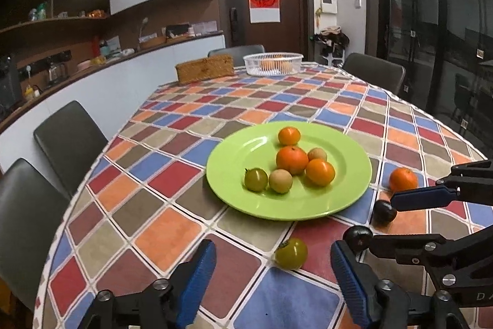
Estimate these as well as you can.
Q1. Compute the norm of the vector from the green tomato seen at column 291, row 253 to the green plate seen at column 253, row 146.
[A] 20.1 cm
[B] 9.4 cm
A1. [A] 20.1 cm

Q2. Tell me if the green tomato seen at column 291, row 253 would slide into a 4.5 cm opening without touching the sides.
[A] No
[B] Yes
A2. [B] Yes

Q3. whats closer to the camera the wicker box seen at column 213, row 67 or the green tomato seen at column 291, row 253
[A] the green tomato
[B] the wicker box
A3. [A] the green tomato

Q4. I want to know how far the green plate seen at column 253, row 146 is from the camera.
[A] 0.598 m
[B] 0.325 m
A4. [B] 0.325 m

